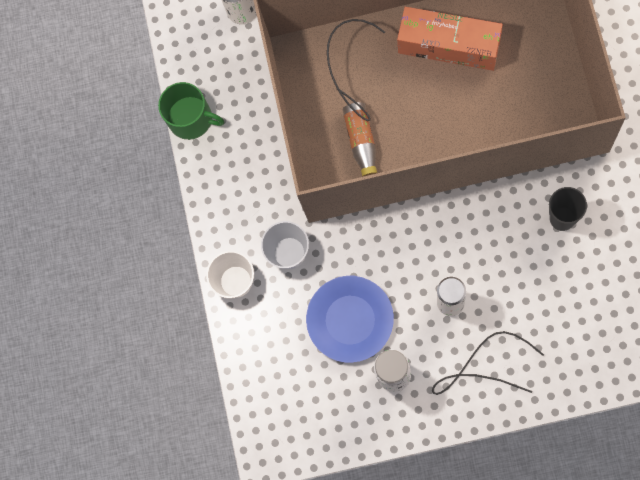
[INFO] line length the jar seen at (392,370) to the mug seen at (186,111) (m): 0.7
[INFO] the jar seen at (392,370) camera depth (m): 2.3
[INFO] lens-to-point (222,144) distance (m): 2.6
[INFO] camera-to-point (388,49) distance (m): 2.6
[INFO] point (505,101) distance from lens (m): 2.5
[INFO] the mug seen at (186,111)/point (151,436) closer to camera: mug seen at (186,111)
[INFO] straight-line distance point (151,436) to point (547,165) (m): 1.2
[INFO] sensor-to-point (547,165) distance (m): 2.5
